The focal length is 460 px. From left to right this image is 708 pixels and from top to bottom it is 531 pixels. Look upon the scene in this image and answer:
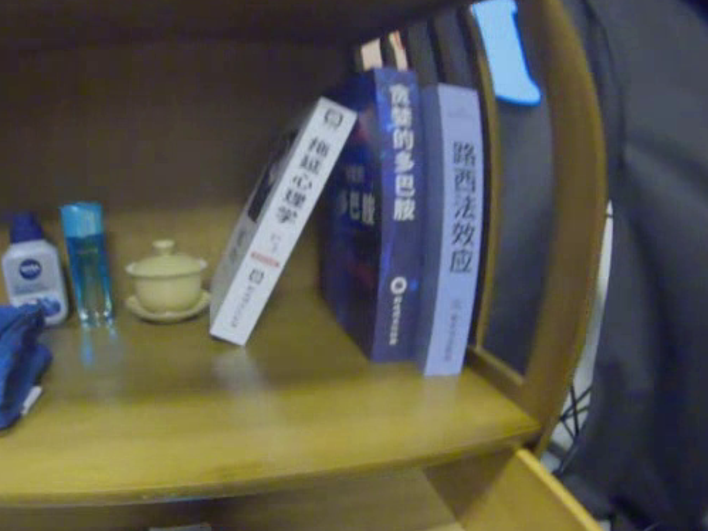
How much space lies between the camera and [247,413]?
270 mm

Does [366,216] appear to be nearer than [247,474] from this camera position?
No

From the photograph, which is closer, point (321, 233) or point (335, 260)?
point (335, 260)

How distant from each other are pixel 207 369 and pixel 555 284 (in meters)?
0.261

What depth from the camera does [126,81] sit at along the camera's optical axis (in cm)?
44.9

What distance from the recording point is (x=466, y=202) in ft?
1.079

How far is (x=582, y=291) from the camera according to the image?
26.8 cm

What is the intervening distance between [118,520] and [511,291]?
74.4 centimetres

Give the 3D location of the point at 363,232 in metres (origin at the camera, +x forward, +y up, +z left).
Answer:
(0.387, 0.032, -0.009)

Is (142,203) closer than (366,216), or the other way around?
(366,216)

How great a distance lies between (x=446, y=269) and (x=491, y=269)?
4.8 centimetres

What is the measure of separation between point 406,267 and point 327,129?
0.138 m

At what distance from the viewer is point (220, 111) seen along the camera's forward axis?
50.0 centimetres

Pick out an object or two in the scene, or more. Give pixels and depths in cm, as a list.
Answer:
- lidded cup (166, 278): 40.4 cm
- pulled-open drawer (532, 527): 24.5 cm
- countertop (192, 428): 24.6 cm

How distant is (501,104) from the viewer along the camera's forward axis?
2.374 feet

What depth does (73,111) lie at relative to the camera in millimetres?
429

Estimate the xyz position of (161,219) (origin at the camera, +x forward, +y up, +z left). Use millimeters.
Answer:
(494, 66, 211)

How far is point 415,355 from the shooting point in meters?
0.370
